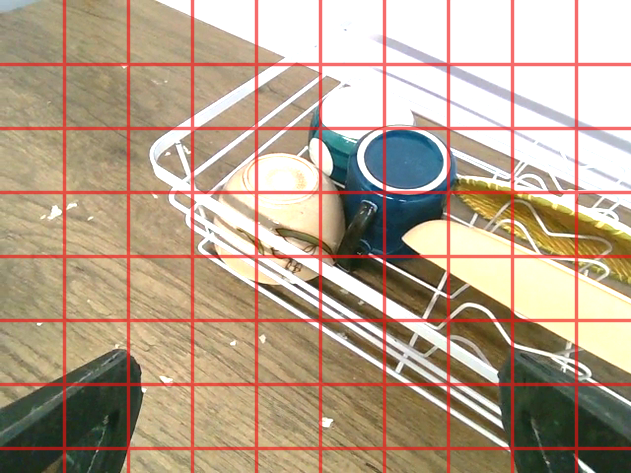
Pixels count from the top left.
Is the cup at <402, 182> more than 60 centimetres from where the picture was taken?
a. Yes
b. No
b. No

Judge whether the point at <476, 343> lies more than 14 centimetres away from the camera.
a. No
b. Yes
b. Yes

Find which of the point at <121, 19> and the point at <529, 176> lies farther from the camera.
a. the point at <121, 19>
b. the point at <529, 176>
a. the point at <121, 19>

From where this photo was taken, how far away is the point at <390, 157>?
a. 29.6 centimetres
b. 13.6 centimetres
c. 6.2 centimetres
a. 29.6 centimetres

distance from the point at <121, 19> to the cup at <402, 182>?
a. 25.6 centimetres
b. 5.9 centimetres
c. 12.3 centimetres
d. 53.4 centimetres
d. 53.4 centimetres

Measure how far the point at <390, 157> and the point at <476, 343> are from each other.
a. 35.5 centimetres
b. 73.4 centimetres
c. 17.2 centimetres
c. 17.2 centimetres

